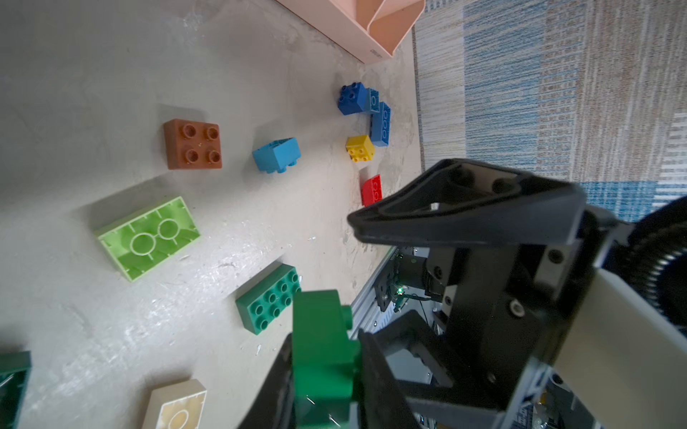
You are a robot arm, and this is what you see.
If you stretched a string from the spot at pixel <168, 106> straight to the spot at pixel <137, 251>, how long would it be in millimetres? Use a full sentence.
distance from the spot at pixel <168, 106> to the spot at pixel <137, 251> is roughly 95 mm

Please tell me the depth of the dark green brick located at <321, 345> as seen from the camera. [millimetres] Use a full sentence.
The depth of the dark green brick located at <321, 345> is 79 mm.

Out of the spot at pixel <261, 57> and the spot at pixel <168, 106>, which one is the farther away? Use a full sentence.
From the camera's viewpoint, the farther of the spot at pixel <261, 57> and the spot at pixel <168, 106> is the spot at pixel <261, 57>.

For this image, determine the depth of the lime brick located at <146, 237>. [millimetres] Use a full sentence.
The distance between the lens and the lime brick located at <146, 237> is 146 mm.

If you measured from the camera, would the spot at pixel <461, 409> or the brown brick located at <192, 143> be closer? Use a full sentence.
Comparing how far the spot at pixel <461, 409> and the brown brick located at <192, 143> are from the camera, the nearer is the spot at pixel <461, 409>.

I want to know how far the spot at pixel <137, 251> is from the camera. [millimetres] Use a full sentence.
The spot at pixel <137, 251> sits 142 mm from the camera.

